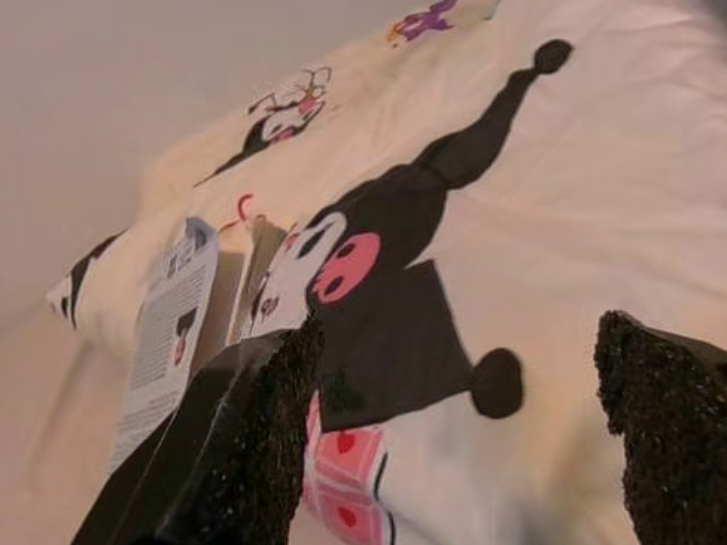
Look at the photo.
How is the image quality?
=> The photo is somewhat dim and soft, with a warm pinkish tint and text too blurry to read.
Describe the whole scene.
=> Pale fabric that looks like bedding is printed with cartoon characters, the largest wearing a black hood with a pink skull on it. On the left, an item with a printed, text-covered side rests on the fabric. Two dark gripper fingers come in from the bottom left and the right, and a plain surface shows in the upper left.
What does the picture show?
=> A robot gripper's dark, rough-textured fingers reach over pale bedding printed with cartoon characters, where an item with a printed paper side is lying.
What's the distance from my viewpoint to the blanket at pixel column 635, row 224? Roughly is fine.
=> about 17 cm
